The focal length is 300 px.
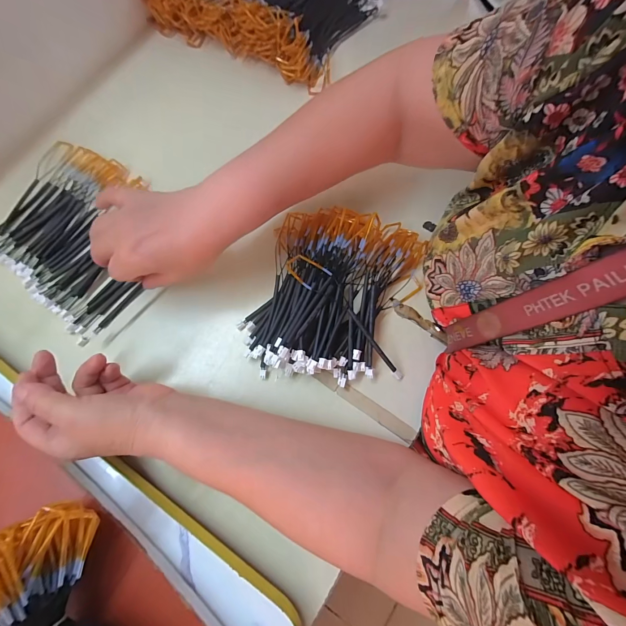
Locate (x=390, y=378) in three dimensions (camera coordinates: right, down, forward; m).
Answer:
(0.080, 0.068, 0.313)

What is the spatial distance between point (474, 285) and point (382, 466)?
0.165 m

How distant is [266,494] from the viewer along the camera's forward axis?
0.748 ft

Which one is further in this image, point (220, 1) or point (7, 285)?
point (220, 1)

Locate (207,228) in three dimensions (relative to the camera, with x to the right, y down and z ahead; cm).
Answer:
(-9.0, -7.2, 25.9)

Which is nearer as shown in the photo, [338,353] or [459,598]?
[459,598]

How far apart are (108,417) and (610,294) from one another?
0.332 metres

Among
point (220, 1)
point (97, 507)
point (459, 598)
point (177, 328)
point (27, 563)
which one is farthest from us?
point (220, 1)

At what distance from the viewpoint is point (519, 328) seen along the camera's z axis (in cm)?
21.0

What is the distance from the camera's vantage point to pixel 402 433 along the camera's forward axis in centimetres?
30.0

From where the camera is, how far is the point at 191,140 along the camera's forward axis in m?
0.433

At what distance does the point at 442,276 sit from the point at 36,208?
472mm

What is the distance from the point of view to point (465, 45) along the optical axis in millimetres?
205

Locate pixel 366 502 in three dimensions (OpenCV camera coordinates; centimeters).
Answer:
(4.0, 14.0, 22.5)

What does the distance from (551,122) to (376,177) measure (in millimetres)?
212

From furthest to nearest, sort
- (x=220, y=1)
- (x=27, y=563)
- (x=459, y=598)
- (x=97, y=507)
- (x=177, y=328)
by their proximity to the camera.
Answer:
(x=220, y=1) > (x=177, y=328) > (x=97, y=507) > (x=27, y=563) > (x=459, y=598)

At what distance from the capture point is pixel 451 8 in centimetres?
45.4

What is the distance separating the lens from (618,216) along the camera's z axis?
0.160m

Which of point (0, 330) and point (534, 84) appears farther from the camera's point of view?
point (0, 330)

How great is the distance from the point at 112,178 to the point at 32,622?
0.408m

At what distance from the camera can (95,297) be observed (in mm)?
338

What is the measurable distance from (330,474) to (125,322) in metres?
0.268

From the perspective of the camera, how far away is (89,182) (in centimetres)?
37.0
